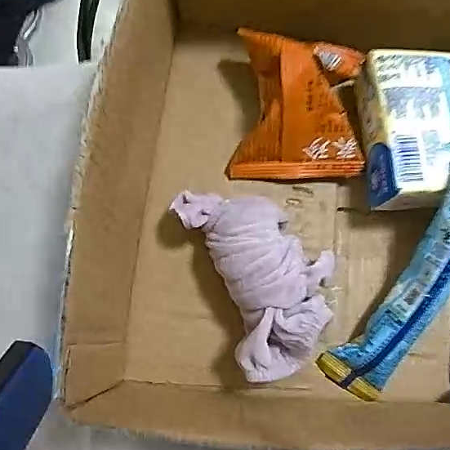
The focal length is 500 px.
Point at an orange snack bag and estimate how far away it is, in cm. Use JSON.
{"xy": [296, 118], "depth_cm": 27.9}
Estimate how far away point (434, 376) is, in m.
0.273
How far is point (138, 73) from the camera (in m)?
0.246
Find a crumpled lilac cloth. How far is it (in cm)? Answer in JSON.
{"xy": [264, 282], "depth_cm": 23.9}
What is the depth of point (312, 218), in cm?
29.5
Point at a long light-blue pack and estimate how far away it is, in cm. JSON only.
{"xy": [443, 257], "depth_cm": 25.3}
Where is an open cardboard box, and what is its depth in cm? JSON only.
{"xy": [125, 102], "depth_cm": 23.1}
